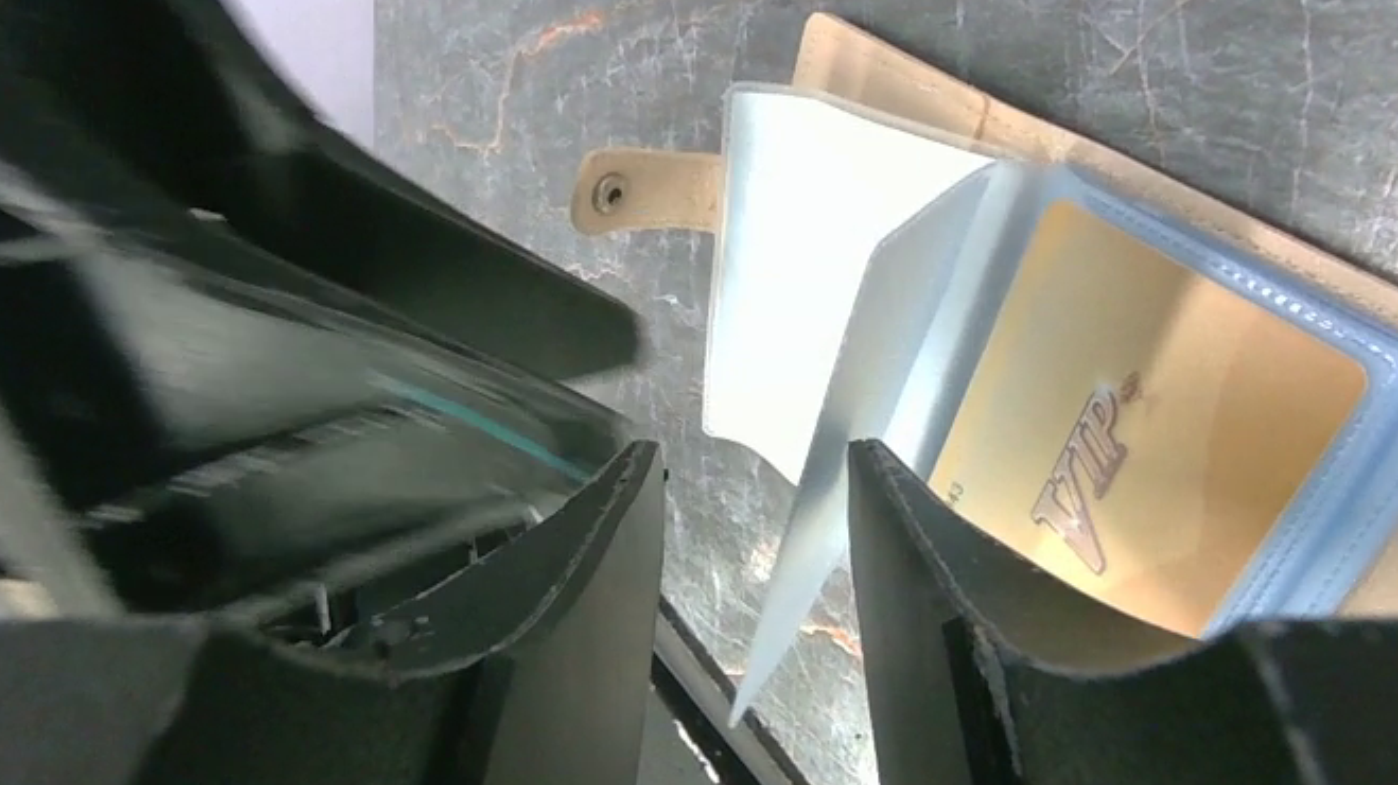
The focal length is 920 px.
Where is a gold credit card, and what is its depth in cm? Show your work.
Pixel: (1159, 404)
Edges: (986, 347), (1282, 509)
Span in the image = sqrt((1282 - 986)**2 + (509 - 347)**2) = 337 px
Real span ~ 5.7 cm
Depth = focal length * real span / span in the image = 920 * 5.7 / 337 = 15.6 cm
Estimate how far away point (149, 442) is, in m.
0.139
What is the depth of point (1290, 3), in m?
0.126
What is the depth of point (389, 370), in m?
0.141
